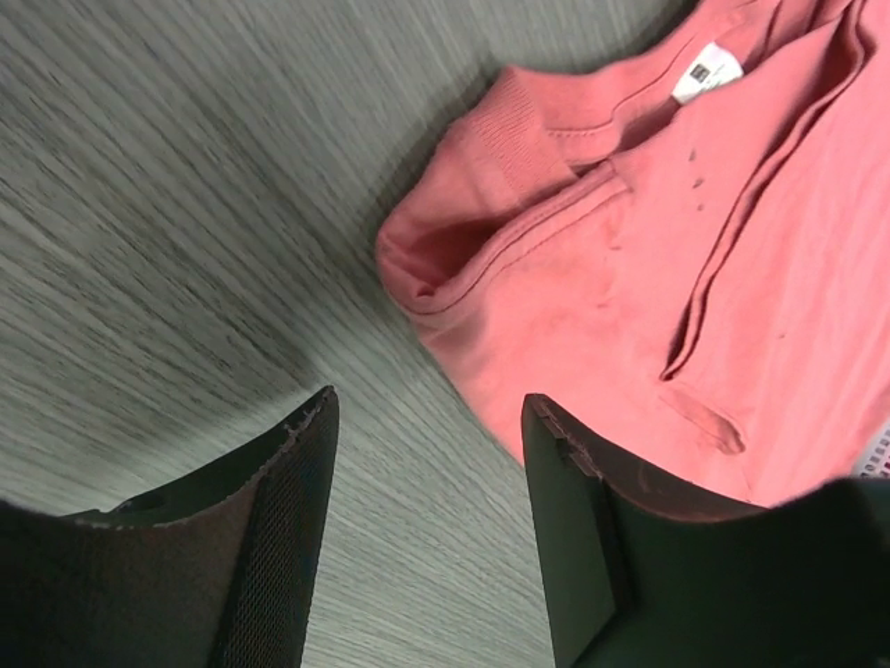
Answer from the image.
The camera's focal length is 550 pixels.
To put the small white label near (715, 68) dead centre, is aiming the camera a bit more to the left the correct fix?
no
If the gripper swept sideways toward the small white label near (715, 68), which of its sides, right or left, would the gripper reach last, as seen from the camera?
right
